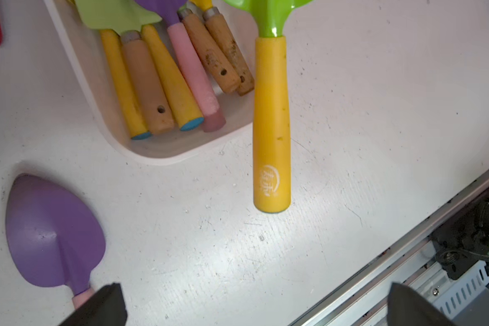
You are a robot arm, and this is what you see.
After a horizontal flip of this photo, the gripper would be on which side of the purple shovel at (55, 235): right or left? Left.
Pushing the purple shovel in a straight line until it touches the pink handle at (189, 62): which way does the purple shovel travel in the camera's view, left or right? Right.
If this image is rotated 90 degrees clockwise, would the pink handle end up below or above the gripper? Above.
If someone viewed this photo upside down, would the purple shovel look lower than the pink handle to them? No.
